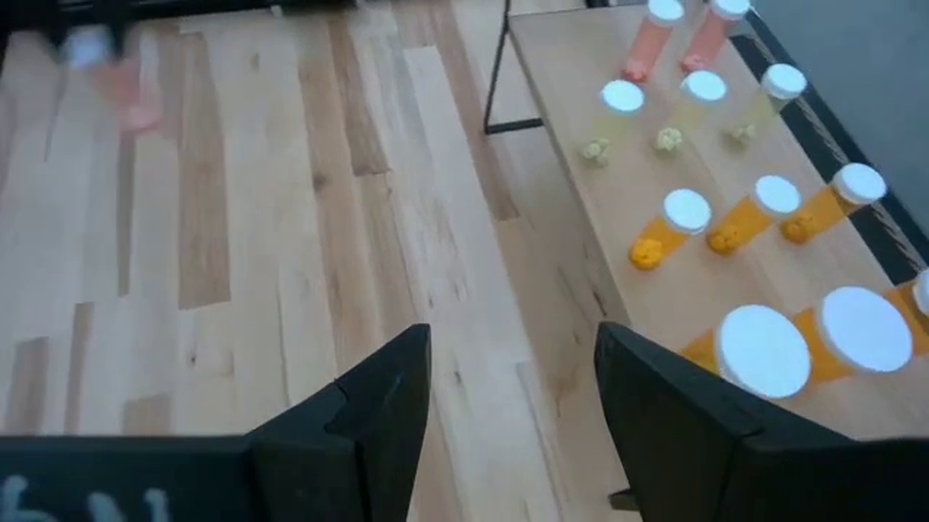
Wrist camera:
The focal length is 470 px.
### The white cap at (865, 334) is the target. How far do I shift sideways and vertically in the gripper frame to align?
7.4 in right; 2.4 in down.

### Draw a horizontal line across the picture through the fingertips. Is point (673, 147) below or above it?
Above.

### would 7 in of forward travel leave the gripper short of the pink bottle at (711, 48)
Yes.

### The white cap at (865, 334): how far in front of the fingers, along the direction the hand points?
4.4 in.

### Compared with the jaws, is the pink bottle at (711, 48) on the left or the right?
Right.

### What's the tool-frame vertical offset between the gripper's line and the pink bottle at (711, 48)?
3.4 in up.

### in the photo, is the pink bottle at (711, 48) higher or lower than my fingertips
Higher.

